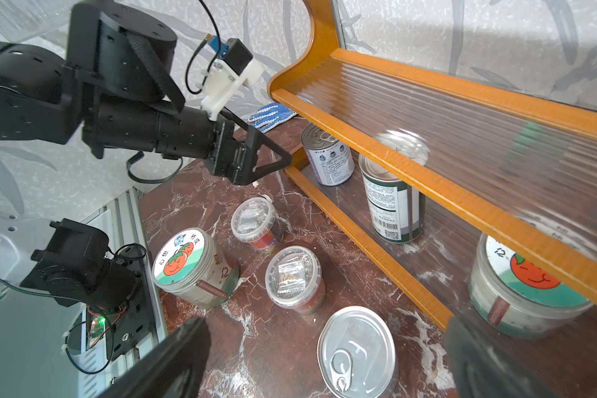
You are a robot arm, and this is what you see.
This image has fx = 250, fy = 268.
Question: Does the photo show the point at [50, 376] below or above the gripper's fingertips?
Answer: below

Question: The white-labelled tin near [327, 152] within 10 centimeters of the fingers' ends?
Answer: no

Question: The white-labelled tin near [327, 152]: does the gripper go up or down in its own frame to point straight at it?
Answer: down

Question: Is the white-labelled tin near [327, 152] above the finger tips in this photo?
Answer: yes

